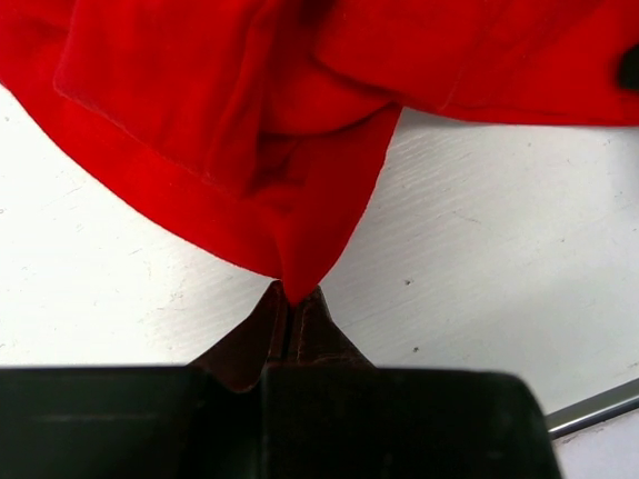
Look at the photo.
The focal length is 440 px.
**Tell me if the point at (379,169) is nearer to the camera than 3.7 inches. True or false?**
false

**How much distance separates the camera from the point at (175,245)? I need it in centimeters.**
approximately 17.7 centimeters

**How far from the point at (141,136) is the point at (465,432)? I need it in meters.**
approximately 0.104 meters

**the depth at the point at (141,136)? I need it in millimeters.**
approximately 110 millimeters

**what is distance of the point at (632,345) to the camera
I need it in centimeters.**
approximately 20.6 centimeters

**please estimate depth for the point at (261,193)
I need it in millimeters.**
approximately 149 millimeters

